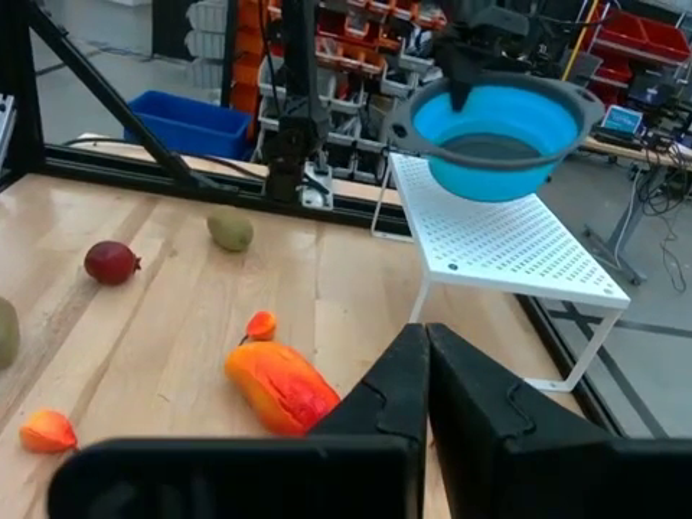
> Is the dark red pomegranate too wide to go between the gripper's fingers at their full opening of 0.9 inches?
yep
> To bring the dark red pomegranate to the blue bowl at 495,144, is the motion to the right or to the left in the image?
right
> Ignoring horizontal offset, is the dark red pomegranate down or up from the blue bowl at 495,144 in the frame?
down
